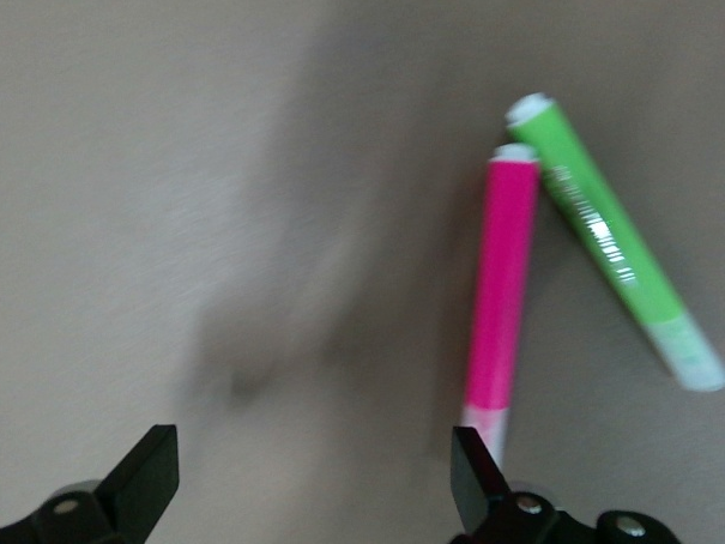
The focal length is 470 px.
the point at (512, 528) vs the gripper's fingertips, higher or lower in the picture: Lower
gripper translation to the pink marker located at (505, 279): 7 centimeters right; 6 centimeters up; 1 centimeter forward
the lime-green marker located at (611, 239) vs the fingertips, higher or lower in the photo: Higher
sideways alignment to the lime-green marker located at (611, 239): 11 centimeters right
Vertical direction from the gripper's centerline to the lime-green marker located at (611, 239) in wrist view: Up
